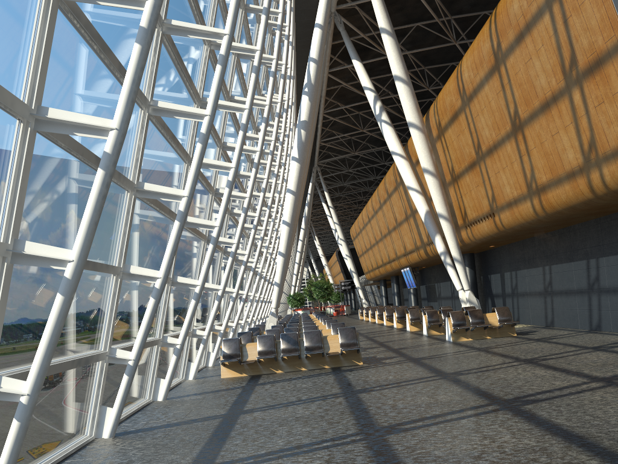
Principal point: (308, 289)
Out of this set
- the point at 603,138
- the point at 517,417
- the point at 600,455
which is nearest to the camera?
the point at 600,455

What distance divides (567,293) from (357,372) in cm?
871

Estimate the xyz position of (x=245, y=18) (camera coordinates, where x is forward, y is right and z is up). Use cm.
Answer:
(1311, -157, 668)

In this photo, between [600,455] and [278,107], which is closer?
[600,455]

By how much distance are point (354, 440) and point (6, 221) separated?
389 cm

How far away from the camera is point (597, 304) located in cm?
1453

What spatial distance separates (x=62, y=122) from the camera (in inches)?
173

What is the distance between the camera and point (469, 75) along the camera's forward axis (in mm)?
14704

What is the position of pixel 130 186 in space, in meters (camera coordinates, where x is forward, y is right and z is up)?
(6.86, -2.30, 1.32)

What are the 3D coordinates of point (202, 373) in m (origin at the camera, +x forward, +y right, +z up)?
(13.55, -2.71, -2.12)

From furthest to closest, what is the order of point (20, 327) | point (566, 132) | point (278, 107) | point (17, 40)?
point (278, 107)
point (566, 132)
point (20, 327)
point (17, 40)

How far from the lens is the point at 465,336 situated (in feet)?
51.0

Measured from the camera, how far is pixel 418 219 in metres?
24.8

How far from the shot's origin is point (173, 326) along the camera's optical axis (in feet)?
35.4

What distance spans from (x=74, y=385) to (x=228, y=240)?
669 cm

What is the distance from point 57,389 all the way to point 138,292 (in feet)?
8.40

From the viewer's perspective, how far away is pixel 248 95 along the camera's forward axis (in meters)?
9.82

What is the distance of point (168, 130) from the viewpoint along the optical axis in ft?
26.5

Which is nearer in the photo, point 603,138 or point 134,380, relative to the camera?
point 134,380

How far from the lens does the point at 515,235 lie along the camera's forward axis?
17.1m

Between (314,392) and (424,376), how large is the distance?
2066 mm

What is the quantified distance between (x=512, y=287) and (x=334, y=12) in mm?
14630

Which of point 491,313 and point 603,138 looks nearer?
point 603,138
